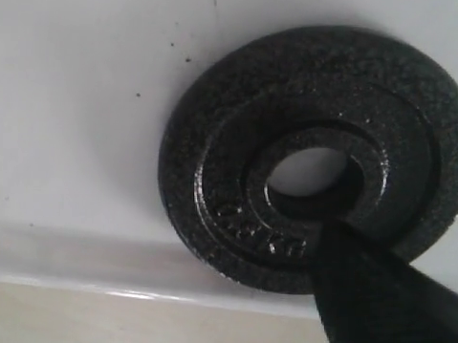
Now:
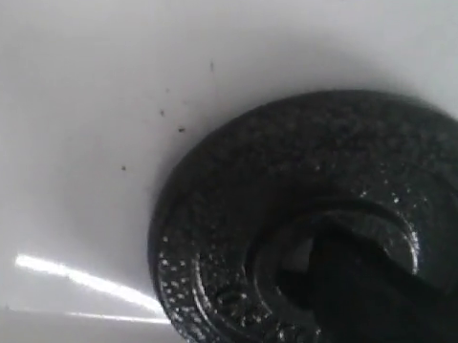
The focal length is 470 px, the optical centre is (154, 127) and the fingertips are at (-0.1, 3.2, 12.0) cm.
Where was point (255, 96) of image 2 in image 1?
[251, 30]
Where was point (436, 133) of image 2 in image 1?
[397, 56]
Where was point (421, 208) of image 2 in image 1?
[389, 128]
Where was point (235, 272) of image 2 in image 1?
[232, 188]
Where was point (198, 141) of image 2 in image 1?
[202, 71]
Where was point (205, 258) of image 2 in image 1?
[206, 175]
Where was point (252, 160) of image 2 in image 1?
[246, 83]
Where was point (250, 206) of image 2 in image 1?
[247, 125]
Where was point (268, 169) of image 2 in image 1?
[259, 91]
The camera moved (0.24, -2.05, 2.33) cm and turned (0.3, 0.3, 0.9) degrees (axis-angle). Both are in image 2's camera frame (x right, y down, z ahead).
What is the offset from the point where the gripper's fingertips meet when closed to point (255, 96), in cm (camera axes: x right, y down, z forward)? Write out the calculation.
In image 1: (251, 30)
Lens distortion: small
Corrected for the turn = (251, 30) rotated by (-0.3, -0.3, -0.9) degrees = (247, 31)
Shift in y = 31 − 96 = -65 px
Pixels from centre = 31 − 127 = -96 px
Depth = (focal length × move down − pixels from centre × move ahead) ÷ shift = (470 × (-2.05) − (-96) × 2.33) ÷ (-65) = (-963.5 − (-223.68)) ÷ (-65) = -739.82 ÷ (-65) = 11.4 cm
Right of the camera = (x − centre x) × depth ÷ focal length = (255 − 154) × 11.4 ÷ 470 = 2.4 cm
Down from the camera = (y − centre y) × depth ÷ focal length = (96 − 127) × 11.4 ÷ 470 = -0.8 cm
Offset = (right, down, depth) − fingertips = (2.4, -0.8, 11.4) − (-0.1, 3.2, 12.0) = (2.5, -4.0, -0.6) cm
If I closed now, would that point be between the fingertips? no
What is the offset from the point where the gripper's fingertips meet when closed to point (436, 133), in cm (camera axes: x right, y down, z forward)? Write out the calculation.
In image 1: (397, 56)
Lens distortion: small
Corrected for the turn = (397, 56) rotated by (-0.3, -0.3, -0.9) degrees = (393, 55)
Shift in y = 55 − 133 = -78 px
Pixels from centre = 55 − 127 = -72 px
Depth = (focal length × move down − pixels from centre × move ahead) ÷ shift = (470 × (-2.05) − (-72) × 2.33) ÷ (-78) = (-963.5 − (-167.76)) ÷ (-78) = -795.74 ÷ (-78) = 10.2 cm
Right of the camera = (x − centre x) × depth ÷ focal length = (436 − 154) × 10.2 ÷ 470 = 6.1 cm
Down from the camera = (y − centre y) × depth ÷ focal length = (133 − 127) × 10.2 ÷ 470 = 0.1 cm
Offset = (right, down, depth) − fingertips = (6.1, 0.1, 10.2) − (-0.1, 3.2, 12.0) = (6.2, -3.1, -1.8) cm
If I closed now, would that point be between the fingertips? no
